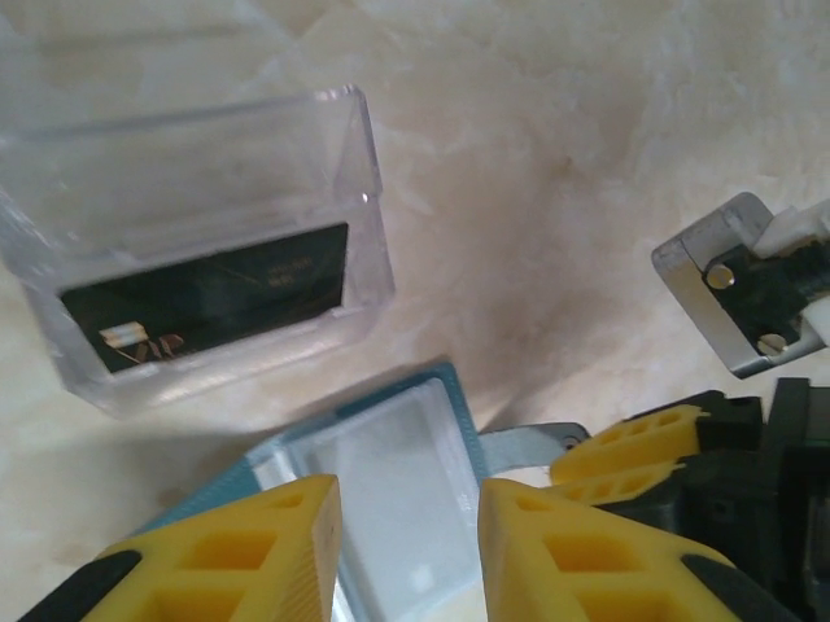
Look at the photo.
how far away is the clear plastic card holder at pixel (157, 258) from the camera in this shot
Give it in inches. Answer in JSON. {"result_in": 5.7}
